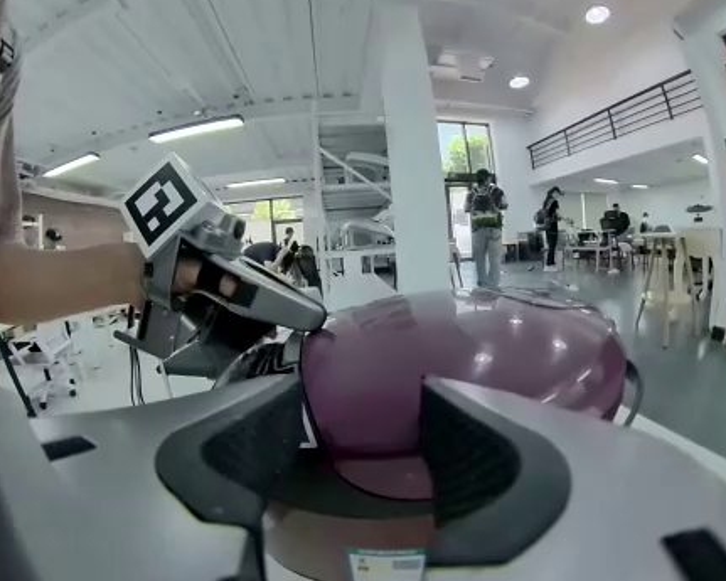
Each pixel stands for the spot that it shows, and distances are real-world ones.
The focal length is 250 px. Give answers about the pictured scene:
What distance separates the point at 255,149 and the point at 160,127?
1.67 metres

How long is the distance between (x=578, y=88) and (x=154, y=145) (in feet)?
29.96

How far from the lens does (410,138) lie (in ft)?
4.09

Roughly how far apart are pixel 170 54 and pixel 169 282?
2.83 metres

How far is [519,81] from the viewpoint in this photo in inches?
185.51

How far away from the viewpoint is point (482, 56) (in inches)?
171.96

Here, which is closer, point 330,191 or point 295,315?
point 295,315

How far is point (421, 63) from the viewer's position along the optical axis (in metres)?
1.14

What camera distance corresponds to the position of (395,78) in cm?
117.4

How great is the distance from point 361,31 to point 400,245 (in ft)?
6.44

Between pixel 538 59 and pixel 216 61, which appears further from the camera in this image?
pixel 538 59

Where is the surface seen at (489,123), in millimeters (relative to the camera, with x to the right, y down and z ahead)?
(3825, -4876, 6133)

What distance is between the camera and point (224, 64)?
168.3 cm

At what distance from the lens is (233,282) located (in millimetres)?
190

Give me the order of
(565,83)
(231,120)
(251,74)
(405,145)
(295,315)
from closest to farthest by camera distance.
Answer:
(295,315) < (405,145) < (251,74) < (231,120) < (565,83)

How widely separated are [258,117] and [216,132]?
3.228 feet

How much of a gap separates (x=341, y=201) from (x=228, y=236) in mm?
1821

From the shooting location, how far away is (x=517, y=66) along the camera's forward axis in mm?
4592

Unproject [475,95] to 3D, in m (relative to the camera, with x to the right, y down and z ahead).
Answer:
(3.129, -5.235, 5.370)

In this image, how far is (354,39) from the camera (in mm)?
1622

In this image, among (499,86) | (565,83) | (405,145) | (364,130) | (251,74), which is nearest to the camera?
(405,145)

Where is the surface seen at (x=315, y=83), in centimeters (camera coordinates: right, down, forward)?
(-53.7, -228.9, 225.5)

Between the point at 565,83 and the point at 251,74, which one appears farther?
the point at 565,83
